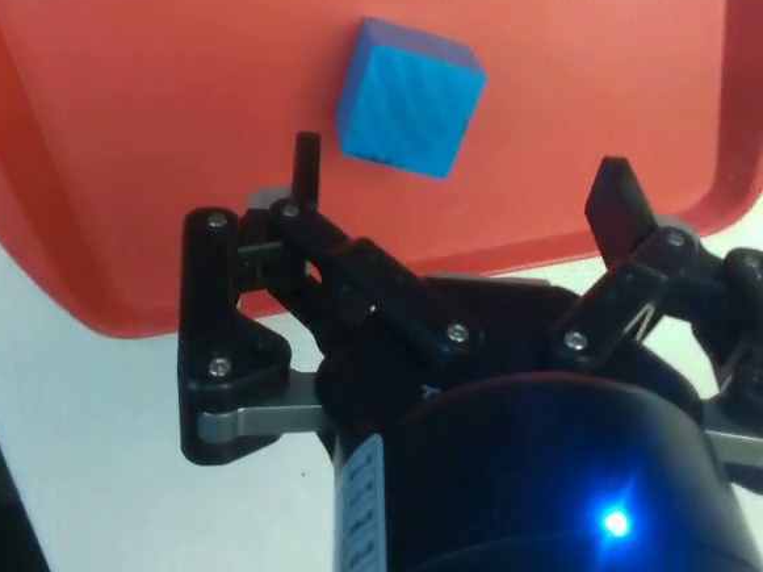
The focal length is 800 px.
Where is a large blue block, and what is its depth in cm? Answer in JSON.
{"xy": [414, 82], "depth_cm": 32.2}
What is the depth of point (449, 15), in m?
0.35
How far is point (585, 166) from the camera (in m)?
0.39
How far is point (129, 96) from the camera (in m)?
0.36
